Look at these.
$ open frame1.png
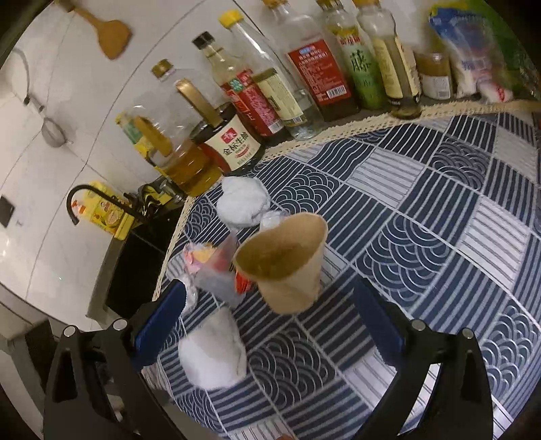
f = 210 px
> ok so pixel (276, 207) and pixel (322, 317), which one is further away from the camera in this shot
pixel (276, 207)
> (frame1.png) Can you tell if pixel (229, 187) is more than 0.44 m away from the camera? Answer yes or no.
no
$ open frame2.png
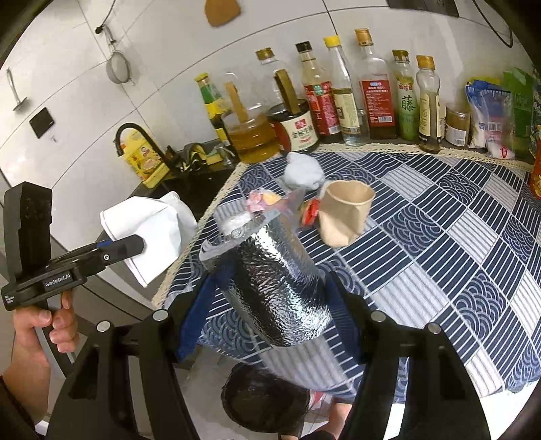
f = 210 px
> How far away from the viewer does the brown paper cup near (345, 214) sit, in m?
0.227
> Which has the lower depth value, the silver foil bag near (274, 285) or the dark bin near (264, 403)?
silver foil bag
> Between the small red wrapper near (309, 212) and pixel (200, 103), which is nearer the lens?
small red wrapper near (309, 212)
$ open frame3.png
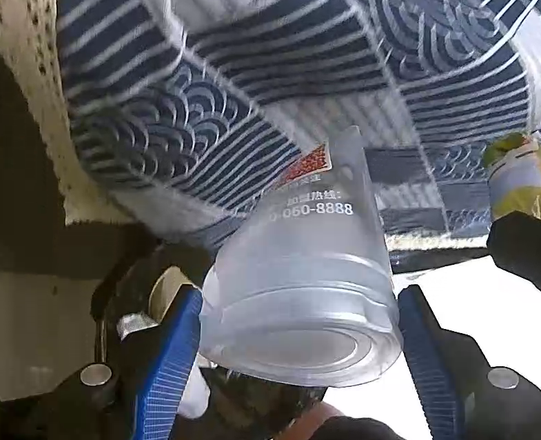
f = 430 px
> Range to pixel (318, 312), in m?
0.099
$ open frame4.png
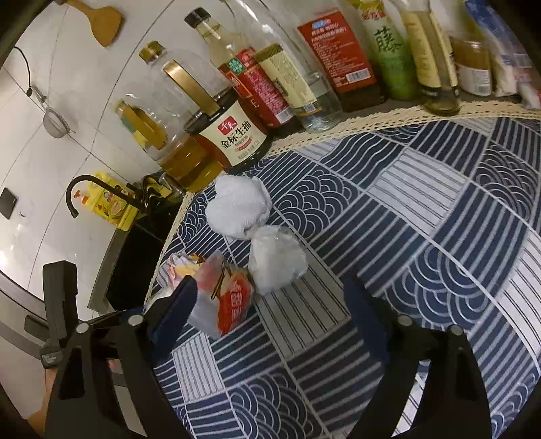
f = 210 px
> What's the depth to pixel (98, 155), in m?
0.572
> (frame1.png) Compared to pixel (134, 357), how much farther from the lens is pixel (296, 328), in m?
0.124
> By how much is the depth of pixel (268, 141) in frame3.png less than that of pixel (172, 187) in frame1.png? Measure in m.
0.219
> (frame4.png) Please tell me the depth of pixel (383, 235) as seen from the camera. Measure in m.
0.147
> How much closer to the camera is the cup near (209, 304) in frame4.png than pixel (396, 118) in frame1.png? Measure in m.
0.096
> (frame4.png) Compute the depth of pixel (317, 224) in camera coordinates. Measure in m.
0.192
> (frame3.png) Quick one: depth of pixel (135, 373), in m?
0.081
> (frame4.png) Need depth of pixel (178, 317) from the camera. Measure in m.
0.087
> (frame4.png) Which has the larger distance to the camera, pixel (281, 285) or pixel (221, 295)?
pixel (281, 285)
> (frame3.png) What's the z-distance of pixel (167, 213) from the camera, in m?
0.289
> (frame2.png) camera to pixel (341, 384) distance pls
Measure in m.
0.159
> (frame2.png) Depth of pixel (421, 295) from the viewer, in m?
0.182
